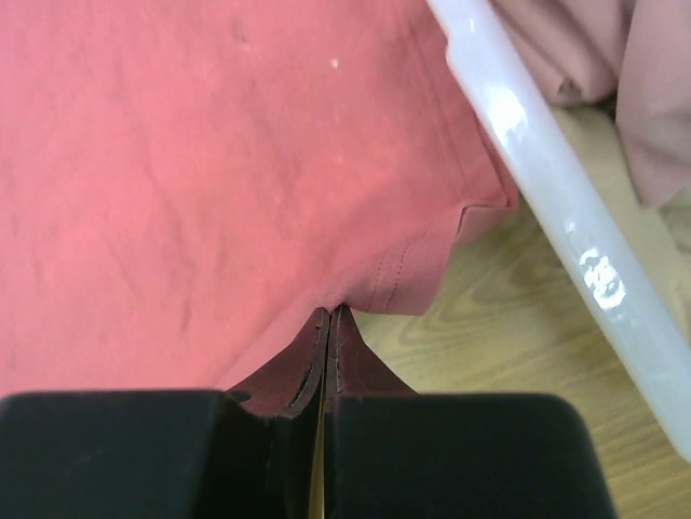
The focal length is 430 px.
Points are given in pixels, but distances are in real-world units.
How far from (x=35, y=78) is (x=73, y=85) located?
0.094ft

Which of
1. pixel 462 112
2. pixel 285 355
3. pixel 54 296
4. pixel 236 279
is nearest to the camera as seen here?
pixel 285 355

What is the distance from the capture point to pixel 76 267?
0.903ft

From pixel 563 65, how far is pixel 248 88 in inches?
6.54

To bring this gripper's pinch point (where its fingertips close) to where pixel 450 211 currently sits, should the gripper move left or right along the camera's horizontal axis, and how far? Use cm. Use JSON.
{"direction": "right", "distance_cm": 5.9}

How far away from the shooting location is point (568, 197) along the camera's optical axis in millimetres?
125

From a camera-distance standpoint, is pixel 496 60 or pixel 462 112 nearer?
pixel 496 60

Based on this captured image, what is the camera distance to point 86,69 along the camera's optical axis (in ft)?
0.848

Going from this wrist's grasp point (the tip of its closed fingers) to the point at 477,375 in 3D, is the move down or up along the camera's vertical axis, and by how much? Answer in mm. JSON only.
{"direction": "down", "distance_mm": 43}

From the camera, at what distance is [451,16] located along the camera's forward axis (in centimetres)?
12.4

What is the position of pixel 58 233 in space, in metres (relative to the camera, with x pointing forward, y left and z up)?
(0.275, 0.188, 0.019)

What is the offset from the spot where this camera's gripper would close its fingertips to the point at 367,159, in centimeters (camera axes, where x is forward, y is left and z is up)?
(8.3, -1.6, 7.5)

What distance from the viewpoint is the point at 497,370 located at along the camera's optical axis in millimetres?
232

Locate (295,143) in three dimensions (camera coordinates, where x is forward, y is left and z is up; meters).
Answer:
(0.239, 0.029, 0.067)

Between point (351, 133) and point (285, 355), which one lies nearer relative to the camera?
point (285, 355)

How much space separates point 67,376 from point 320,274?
0.193m

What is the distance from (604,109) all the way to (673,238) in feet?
0.228

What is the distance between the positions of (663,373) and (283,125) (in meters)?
0.205

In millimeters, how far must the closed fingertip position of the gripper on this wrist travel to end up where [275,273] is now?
108

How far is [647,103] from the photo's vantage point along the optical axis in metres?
0.134

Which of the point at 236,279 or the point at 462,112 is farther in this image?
the point at 236,279

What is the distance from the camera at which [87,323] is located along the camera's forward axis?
278mm

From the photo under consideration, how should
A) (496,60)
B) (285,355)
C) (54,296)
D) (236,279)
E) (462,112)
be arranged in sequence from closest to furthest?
(285,355)
(496,60)
(462,112)
(236,279)
(54,296)

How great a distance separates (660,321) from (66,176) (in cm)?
31.7

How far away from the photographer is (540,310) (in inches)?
8.83

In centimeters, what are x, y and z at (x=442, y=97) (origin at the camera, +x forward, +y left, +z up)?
(22.1, -4.9, 8.6)

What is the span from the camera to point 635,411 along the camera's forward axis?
0.222 meters
